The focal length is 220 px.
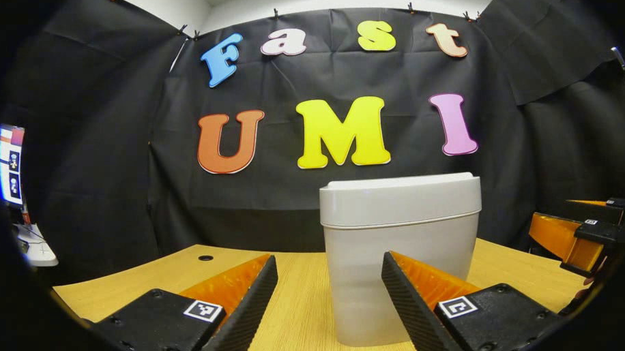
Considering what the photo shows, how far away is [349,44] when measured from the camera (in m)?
0.858

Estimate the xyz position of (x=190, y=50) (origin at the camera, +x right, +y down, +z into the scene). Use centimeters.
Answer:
(-70.7, -77.5, 88.5)

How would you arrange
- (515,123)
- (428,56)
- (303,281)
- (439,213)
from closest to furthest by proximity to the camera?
(439,213)
(303,281)
(515,123)
(428,56)

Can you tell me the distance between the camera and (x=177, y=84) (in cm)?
83.7

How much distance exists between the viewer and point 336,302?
8.85 inches

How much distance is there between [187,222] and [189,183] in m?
0.185

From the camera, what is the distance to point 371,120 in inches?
31.98

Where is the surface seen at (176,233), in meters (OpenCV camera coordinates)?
(-0.593, 0.288, 0.782)

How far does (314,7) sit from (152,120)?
3.611 feet

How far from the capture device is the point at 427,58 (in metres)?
0.793

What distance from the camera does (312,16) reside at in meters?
0.871

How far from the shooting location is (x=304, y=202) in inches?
30.14

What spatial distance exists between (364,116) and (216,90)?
684 mm

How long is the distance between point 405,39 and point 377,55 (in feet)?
0.714

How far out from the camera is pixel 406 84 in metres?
0.823

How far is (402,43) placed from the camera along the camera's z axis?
83.5cm

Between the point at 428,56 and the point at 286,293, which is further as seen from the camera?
the point at 428,56

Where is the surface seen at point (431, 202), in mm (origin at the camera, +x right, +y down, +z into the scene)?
(117, 32, 191)

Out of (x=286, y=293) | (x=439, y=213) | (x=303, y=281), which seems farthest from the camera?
(x=303, y=281)

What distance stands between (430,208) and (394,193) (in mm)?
43

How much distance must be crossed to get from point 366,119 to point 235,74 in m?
0.657

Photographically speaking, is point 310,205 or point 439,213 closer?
point 439,213

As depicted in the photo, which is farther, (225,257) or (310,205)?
(310,205)
